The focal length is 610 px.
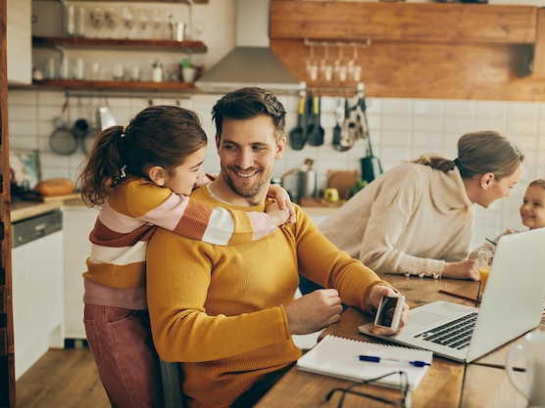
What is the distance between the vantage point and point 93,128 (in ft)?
13.6

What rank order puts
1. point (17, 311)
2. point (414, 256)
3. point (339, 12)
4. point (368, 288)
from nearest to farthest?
point (368, 288)
point (414, 256)
point (17, 311)
point (339, 12)

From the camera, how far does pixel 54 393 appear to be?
2.98 m

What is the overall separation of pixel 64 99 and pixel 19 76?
60 centimetres

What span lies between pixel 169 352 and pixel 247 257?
1.02ft

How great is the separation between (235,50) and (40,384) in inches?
90.2

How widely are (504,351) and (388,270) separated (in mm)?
743

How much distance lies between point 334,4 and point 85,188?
285 centimetres

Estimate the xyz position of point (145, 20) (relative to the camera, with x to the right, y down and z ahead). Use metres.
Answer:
(-0.84, -1.22, 4.06)

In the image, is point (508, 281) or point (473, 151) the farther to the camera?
point (473, 151)

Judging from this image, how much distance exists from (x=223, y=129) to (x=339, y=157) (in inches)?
103

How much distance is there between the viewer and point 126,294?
1.45m

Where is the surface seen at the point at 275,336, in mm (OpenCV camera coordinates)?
(7, 274, 1273)

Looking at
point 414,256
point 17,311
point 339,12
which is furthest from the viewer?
point 339,12

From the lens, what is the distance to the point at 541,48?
3.86 meters

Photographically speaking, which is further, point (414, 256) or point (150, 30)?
point (150, 30)

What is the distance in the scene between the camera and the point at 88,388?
10.00ft

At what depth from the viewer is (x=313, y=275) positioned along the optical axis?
171 centimetres

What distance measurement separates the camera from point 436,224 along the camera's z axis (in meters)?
2.22

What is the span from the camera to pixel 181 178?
1.51 m

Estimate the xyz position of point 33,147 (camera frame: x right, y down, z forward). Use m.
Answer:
(-1.62, -0.38, 4.17)

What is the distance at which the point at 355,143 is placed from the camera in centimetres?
411
